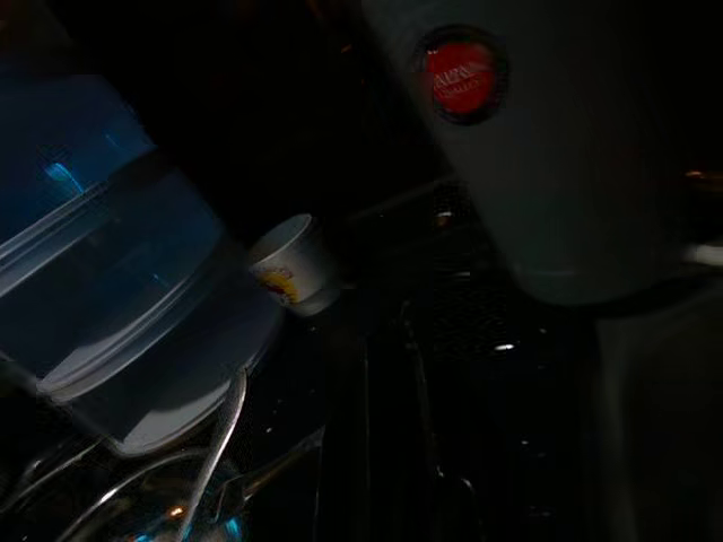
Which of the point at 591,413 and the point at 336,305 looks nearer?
the point at 591,413

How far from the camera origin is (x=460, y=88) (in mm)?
230

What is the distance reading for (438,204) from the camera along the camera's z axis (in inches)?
17.49

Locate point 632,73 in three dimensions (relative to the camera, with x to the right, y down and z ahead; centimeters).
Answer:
(13.6, -9.1, 22.5)

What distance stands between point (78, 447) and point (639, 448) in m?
0.60

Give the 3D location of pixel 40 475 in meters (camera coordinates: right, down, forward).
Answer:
(-0.388, 0.268, 0.536)

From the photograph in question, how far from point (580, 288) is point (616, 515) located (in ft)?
0.41

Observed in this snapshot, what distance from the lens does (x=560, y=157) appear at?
24.0cm

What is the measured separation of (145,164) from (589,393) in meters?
0.40

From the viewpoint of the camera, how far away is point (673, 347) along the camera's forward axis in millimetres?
258

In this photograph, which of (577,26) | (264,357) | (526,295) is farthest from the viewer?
(264,357)

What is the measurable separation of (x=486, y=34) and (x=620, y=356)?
19.8 cm

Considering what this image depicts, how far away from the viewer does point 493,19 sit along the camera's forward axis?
8.11 inches

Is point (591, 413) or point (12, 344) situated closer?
point (591, 413)

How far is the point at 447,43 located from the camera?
21.8 centimetres

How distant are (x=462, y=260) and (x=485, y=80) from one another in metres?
0.20

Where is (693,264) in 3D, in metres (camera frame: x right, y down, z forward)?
(0.200, 0.006, 0.268)

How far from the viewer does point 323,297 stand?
0.47 m

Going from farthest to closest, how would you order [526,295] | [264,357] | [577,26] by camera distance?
[264,357] > [526,295] > [577,26]

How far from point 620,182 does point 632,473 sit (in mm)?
154

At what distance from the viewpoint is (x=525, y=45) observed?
21.1cm

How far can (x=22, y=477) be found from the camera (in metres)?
0.56

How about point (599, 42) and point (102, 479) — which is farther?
point (102, 479)
